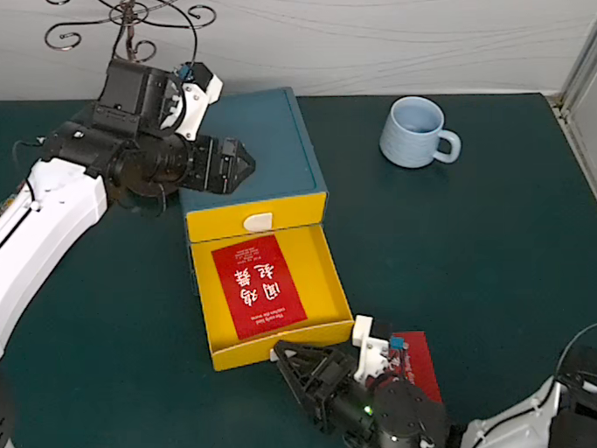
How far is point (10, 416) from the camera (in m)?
0.498
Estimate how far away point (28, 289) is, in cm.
51.3
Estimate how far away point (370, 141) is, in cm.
116.9
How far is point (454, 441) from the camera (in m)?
0.686
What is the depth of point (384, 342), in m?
0.791
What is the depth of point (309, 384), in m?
0.735
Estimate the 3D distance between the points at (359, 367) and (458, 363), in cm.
25.6
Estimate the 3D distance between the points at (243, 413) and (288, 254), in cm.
22.5
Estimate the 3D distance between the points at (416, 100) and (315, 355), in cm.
55.1
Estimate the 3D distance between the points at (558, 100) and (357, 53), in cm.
42.0
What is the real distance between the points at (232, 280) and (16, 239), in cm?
43.7
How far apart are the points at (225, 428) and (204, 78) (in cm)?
46.8
